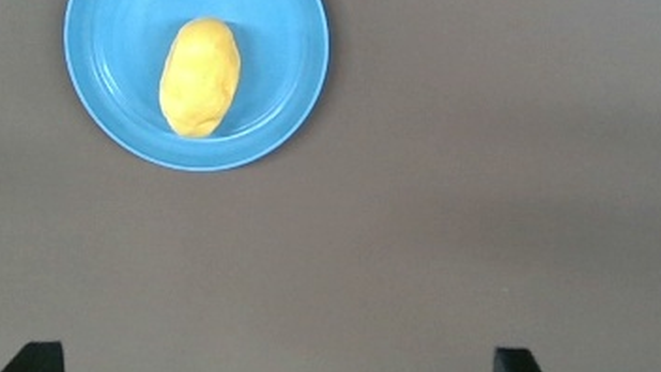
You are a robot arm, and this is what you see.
Q1. After turning this image 90 degrees to the right, is the potato in the top or bottom half?
A1. top

Q2. If this image were displayed normally, would the potato show up on the right or left half?
A2. left

